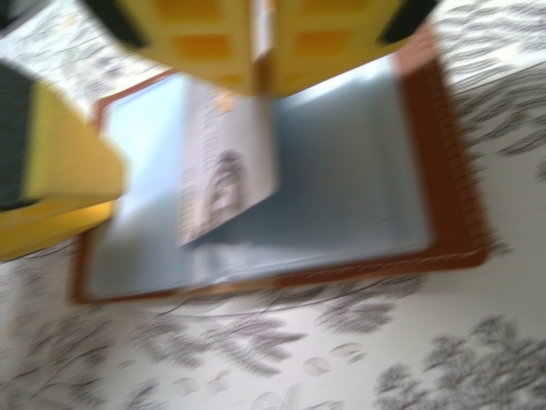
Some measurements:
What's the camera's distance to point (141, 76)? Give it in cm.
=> 17.4
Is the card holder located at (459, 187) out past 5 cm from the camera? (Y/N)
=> Y
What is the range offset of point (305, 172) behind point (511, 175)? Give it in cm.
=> 2.0
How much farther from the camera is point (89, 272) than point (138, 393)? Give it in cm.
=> 2.2
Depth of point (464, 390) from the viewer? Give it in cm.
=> 7.8
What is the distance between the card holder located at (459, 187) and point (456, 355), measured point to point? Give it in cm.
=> 4.3
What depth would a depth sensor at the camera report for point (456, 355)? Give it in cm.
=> 8.1
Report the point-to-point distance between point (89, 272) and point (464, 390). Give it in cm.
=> 13.9
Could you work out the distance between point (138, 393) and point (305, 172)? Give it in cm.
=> 9.9
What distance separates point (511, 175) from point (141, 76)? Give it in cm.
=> 16.9
